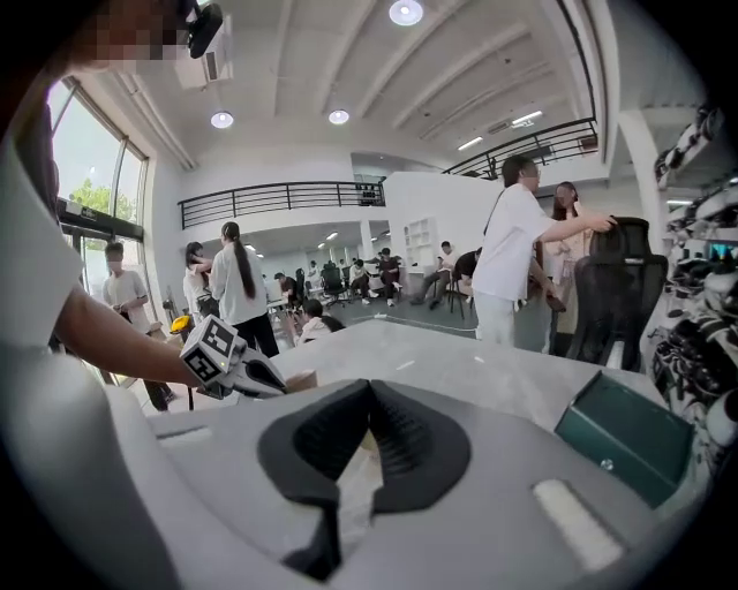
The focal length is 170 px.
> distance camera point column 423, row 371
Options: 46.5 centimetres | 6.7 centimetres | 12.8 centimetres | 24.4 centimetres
46.5 centimetres
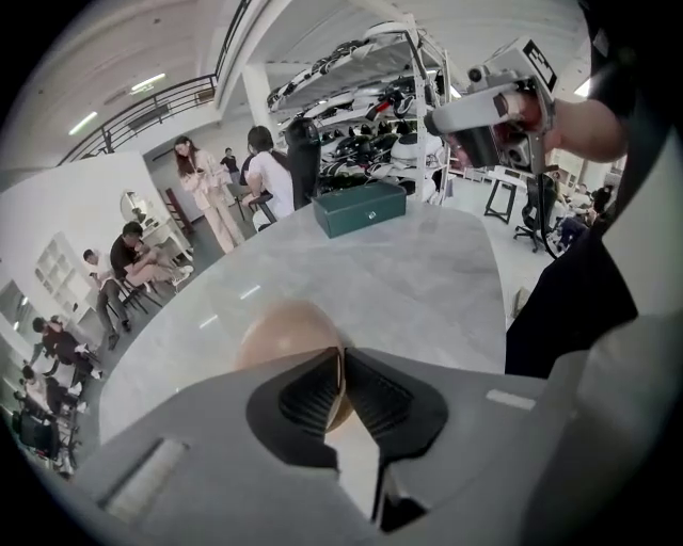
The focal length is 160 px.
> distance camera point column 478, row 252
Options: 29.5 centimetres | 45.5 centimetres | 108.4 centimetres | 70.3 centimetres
29.5 centimetres
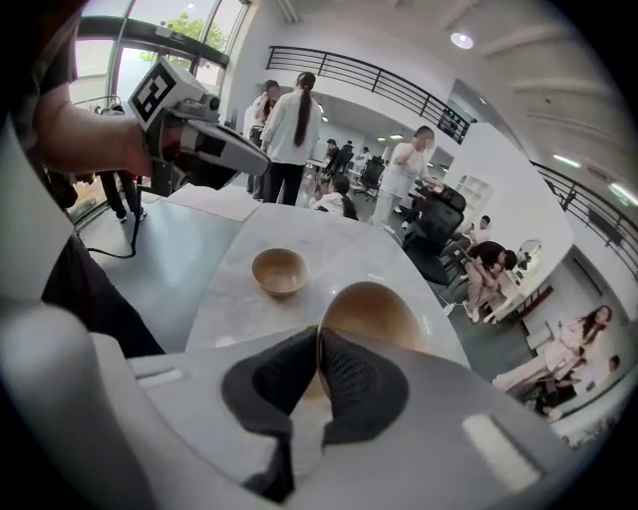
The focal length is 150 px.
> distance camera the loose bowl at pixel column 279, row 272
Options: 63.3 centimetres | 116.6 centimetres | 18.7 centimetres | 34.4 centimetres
34.4 centimetres
